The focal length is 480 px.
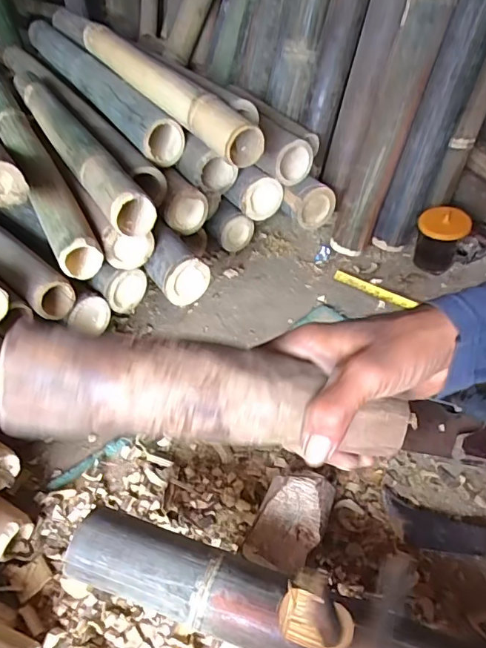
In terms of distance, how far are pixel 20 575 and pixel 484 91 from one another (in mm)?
961

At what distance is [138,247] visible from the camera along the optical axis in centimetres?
68.3

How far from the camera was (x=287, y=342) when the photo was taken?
13.04 inches

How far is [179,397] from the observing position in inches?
11.01

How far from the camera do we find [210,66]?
150.1 centimetres

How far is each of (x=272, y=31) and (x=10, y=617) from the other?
1097mm

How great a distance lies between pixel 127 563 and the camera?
16.38 inches

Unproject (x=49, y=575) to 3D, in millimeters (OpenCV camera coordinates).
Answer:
(-224, 291, 525)

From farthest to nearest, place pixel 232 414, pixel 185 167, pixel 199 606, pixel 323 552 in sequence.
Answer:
pixel 185 167
pixel 323 552
pixel 199 606
pixel 232 414

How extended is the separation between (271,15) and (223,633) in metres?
1.096

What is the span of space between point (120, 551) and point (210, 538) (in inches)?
6.13

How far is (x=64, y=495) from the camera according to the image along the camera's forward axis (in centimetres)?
59.1

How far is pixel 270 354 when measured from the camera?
0.322 m

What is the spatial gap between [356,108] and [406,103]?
8.6 centimetres

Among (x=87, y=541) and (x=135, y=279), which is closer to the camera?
(x=87, y=541)

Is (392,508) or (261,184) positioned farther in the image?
(261,184)

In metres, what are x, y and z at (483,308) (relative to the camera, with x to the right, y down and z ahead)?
(0.147, -0.008, 0.305)

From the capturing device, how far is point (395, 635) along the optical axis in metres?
0.385

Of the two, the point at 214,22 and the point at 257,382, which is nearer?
the point at 257,382

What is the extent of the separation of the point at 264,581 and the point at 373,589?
15.7 centimetres

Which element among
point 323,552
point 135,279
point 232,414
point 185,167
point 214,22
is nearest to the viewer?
point 232,414

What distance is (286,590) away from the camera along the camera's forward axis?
1.337 ft

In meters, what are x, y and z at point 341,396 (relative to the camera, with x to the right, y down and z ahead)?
(0.057, 0.042, 0.280)
